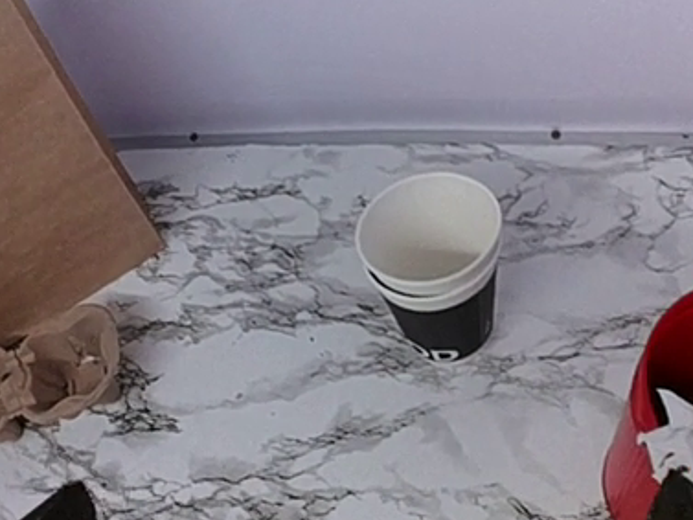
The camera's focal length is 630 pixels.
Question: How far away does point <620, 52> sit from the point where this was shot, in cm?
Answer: 51

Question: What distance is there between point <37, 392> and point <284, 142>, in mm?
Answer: 354

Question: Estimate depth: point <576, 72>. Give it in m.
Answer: 0.54

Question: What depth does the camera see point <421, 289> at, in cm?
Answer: 36

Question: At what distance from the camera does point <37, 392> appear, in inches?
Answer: 19

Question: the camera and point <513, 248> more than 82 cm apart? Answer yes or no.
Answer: No

